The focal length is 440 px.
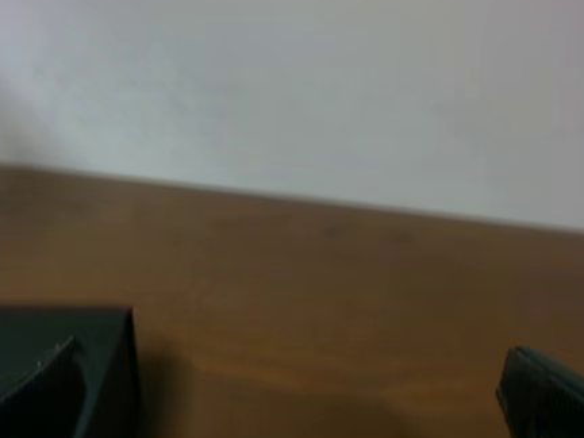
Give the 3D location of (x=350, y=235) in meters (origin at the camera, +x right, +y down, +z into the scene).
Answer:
(0.072, 0.021, 0.545)

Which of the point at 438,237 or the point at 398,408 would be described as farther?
the point at 438,237

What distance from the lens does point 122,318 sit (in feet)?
0.84

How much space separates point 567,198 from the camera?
59.3 centimetres

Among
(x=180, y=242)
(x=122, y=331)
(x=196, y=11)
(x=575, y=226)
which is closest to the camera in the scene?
(x=122, y=331)

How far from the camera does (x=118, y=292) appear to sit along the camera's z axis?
0.41 meters

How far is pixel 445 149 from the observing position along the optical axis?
581mm

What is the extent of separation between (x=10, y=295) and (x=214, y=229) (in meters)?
0.22

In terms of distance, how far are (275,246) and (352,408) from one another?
229mm

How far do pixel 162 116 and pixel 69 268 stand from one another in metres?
0.26

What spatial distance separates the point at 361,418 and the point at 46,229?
404mm

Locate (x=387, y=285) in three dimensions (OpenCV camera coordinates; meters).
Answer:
(0.098, 0.069, 0.455)

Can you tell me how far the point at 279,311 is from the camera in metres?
0.40

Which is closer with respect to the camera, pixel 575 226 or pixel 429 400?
pixel 429 400

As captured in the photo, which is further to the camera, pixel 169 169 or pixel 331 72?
pixel 169 169

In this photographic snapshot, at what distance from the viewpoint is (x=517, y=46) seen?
51.8 cm

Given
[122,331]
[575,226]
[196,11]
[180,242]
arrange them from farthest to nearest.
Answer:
[575,226] > [196,11] > [180,242] > [122,331]

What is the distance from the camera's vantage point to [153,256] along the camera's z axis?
46.9 centimetres

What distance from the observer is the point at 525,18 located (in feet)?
1.65

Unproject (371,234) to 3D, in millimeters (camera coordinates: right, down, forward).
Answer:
(99, 20, 553)

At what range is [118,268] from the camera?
0.44 metres

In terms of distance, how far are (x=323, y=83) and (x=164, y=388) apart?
0.41m

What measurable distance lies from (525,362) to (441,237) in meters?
0.49
